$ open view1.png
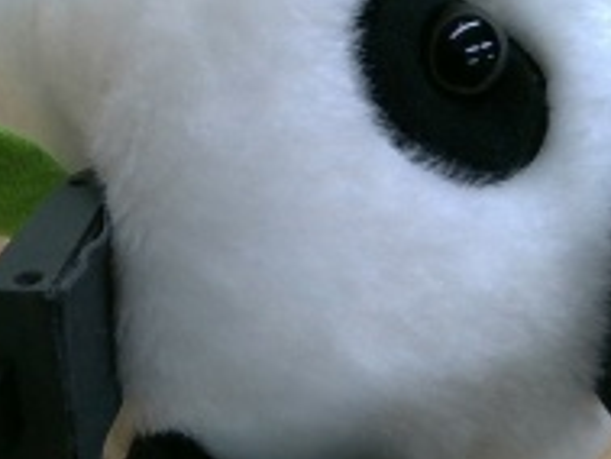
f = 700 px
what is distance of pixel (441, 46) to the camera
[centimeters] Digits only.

8

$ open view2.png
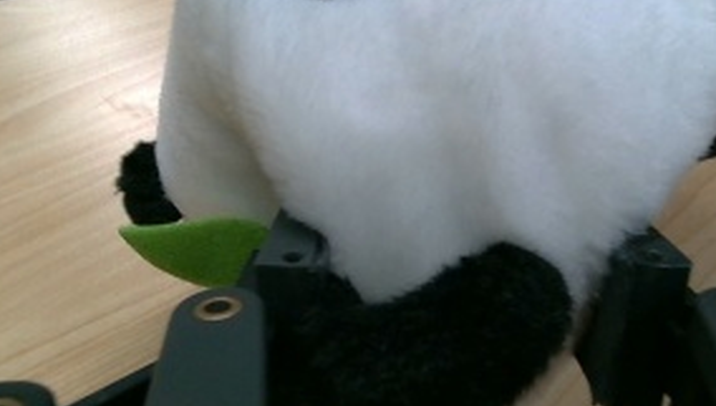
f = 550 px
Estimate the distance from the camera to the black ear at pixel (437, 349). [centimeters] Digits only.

9

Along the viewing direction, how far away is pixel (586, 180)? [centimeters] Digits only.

9

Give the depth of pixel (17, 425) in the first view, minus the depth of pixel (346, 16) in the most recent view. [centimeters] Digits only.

-2

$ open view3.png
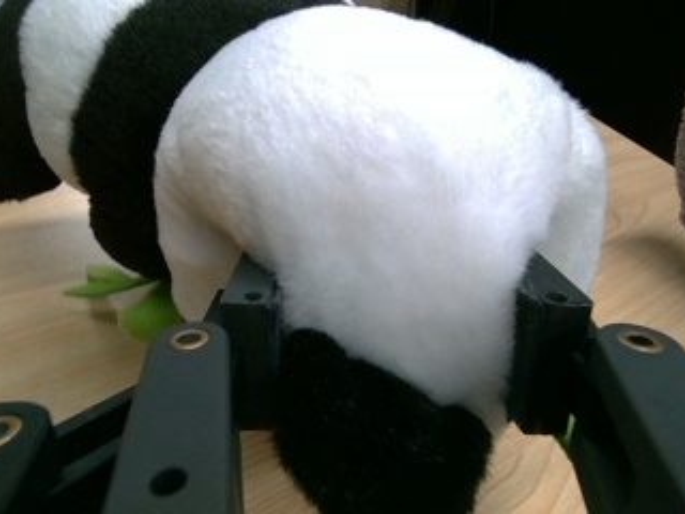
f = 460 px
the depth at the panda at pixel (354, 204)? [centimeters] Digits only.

8

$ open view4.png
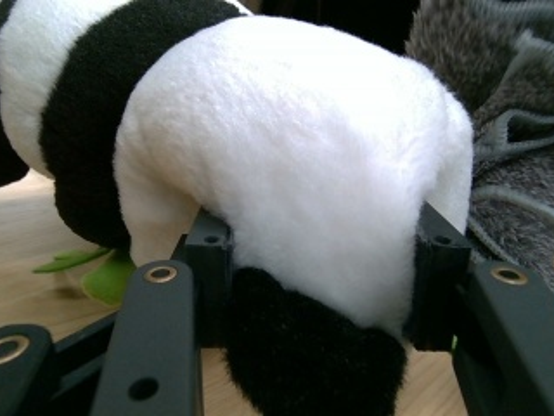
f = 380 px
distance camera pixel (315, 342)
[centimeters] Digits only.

7

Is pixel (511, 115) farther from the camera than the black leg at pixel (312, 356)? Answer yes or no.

Yes.

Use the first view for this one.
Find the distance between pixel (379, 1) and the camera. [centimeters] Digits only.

8

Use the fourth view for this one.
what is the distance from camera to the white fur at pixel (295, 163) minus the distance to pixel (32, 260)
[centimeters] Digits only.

-11

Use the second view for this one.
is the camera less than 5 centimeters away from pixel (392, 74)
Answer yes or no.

No.

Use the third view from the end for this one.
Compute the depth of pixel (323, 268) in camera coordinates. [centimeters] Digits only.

8

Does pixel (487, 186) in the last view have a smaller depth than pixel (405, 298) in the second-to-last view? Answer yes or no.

No.

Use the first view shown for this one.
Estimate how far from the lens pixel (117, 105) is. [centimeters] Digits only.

9

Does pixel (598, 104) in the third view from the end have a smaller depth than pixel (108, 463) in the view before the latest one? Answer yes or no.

No.

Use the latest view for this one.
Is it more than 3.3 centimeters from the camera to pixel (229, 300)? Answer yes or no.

Yes.

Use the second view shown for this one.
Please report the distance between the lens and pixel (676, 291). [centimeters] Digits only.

7

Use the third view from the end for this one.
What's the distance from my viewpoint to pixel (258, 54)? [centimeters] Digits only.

10

